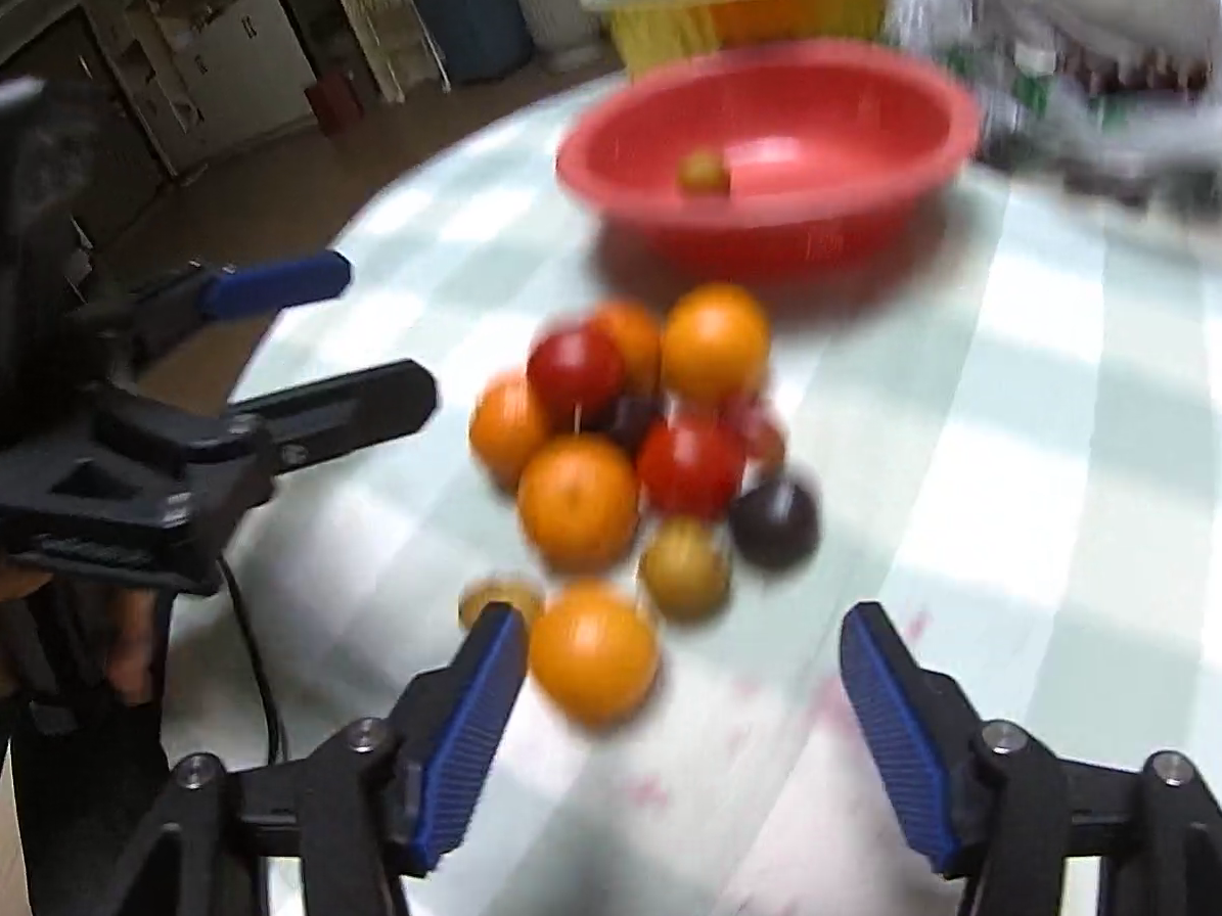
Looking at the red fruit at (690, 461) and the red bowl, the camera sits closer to the red fruit.
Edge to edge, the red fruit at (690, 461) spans 31 mm.
